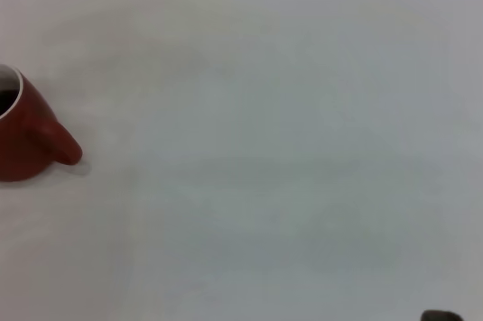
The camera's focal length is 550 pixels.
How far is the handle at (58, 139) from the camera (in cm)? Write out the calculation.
Real size ≈ 2.4 cm
Endpoints: (48, 149), (68, 131)
Apparent size = √((68 − 48)² + (149 − 131)²) = 27 px
Distance = focal length × real size / apparent size = 550 × 2.4 / 27 = 48.9 cm
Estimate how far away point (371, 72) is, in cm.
62.5
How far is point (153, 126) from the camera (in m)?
0.59
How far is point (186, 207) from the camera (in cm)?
53.7
